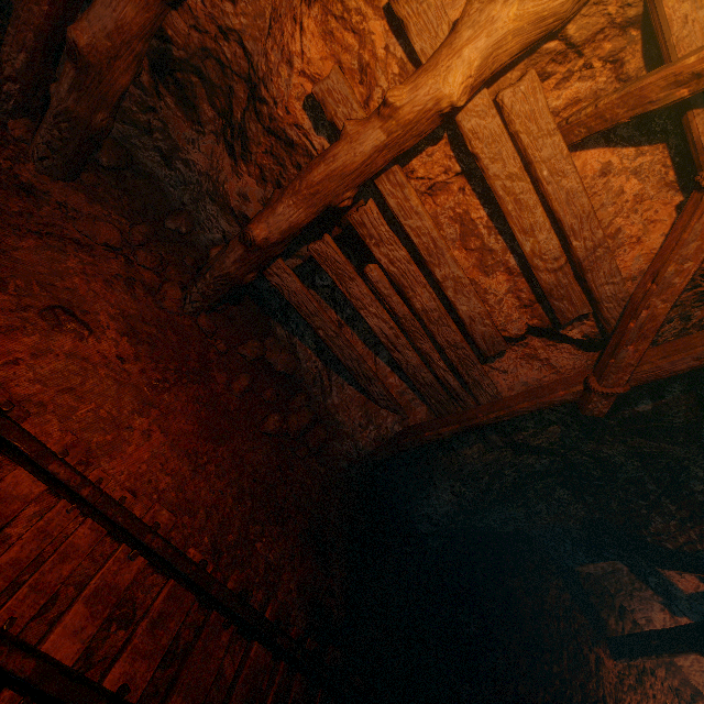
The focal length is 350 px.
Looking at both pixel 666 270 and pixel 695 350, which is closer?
pixel 666 270

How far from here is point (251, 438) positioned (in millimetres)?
3523

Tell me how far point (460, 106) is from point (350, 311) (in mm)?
2205

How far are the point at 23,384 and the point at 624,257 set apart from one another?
4348 mm

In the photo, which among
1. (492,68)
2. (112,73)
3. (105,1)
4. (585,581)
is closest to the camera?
(492,68)

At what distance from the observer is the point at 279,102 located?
281 centimetres

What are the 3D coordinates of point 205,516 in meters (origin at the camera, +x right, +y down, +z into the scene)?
(-1.18, 1.32, 2.83)

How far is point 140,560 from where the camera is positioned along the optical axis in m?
2.30

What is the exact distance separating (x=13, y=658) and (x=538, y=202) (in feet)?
13.3

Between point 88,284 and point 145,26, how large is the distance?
1.84 m

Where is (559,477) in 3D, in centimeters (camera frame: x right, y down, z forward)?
(276, 167, 468)

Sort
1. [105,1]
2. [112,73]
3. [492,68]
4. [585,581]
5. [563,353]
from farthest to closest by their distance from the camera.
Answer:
[585,581] → [563,353] → [112,73] → [105,1] → [492,68]

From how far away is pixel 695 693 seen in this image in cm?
570

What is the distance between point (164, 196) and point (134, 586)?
12.2 feet

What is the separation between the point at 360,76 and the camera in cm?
258

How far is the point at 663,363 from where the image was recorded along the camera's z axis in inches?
109

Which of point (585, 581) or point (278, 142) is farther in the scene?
point (585, 581)

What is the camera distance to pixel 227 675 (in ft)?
8.30

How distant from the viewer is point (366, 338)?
4.03m

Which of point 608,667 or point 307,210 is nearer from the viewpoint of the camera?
point 307,210

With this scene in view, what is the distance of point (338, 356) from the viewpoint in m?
3.81

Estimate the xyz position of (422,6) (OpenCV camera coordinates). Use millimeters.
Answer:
(432, -2108, 2145)

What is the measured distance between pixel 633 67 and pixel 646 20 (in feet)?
0.85
